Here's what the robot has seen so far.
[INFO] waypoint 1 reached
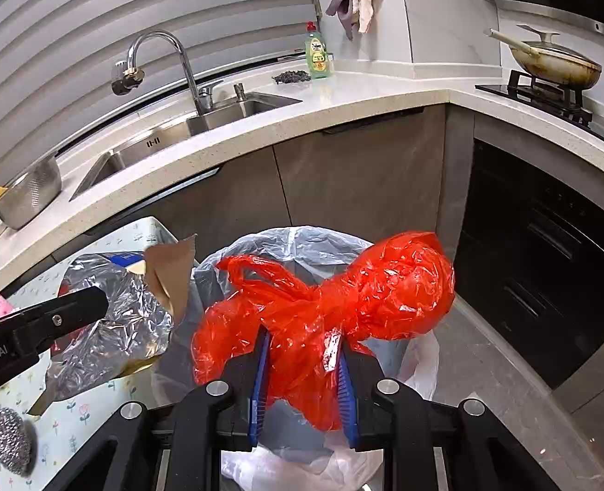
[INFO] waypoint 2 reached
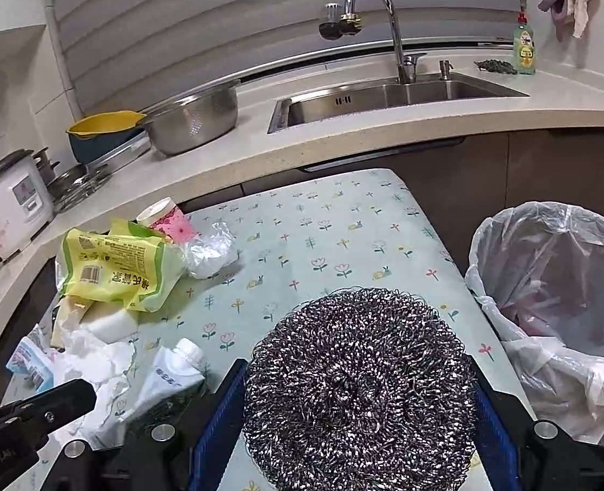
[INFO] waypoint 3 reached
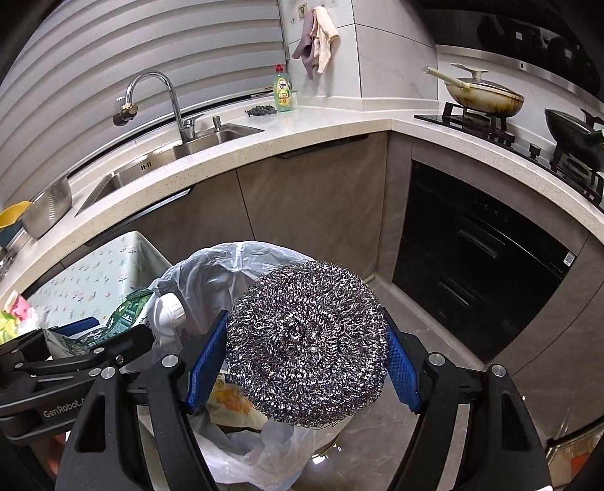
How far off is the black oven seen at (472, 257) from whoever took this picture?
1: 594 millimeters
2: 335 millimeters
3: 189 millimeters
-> 1: 594 millimeters
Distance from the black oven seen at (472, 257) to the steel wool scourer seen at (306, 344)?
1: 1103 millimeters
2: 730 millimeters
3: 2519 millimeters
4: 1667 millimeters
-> 2: 730 millimeters
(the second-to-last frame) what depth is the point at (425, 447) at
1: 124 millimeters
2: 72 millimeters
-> 2: 72 millimeters
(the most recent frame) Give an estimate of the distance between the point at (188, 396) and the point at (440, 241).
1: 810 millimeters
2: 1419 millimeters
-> 1: 810 millimeters
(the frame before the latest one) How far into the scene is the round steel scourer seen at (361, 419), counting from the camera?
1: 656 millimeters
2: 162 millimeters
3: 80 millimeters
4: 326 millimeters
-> 3: 80 millimeters
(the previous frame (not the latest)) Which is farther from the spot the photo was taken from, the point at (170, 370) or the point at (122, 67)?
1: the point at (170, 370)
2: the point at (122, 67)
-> 2: the point at (122, 67)
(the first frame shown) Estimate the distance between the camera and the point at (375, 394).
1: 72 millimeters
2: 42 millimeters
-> 1: 72 millimeters
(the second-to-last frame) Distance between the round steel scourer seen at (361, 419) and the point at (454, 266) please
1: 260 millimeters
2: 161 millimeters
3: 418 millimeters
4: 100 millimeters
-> 1: 260 millimeters
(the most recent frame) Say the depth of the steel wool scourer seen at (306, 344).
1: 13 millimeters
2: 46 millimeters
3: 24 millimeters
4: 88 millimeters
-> 4: 88 millimeters
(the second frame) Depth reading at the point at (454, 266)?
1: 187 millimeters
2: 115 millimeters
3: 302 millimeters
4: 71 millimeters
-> 3: 302 millimeters
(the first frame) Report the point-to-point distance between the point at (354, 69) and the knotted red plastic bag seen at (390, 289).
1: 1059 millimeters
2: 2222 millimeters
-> 1: 1059 millimeters
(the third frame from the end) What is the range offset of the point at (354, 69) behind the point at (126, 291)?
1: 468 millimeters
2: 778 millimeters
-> 2: 778 millimeters
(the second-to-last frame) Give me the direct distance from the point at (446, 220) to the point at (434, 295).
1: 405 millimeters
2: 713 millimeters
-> 1: 405 millimeters
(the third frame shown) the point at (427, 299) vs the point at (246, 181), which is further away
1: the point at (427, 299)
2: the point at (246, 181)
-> 1: the point at (427, 299)
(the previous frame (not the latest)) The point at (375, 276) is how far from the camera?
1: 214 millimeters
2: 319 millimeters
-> 2: 319 millimeters
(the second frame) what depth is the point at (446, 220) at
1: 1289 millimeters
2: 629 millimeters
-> 2: 629 millimeters
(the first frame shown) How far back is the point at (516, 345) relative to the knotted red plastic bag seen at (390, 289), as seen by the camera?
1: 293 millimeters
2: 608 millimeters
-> 2: 608 millimeters
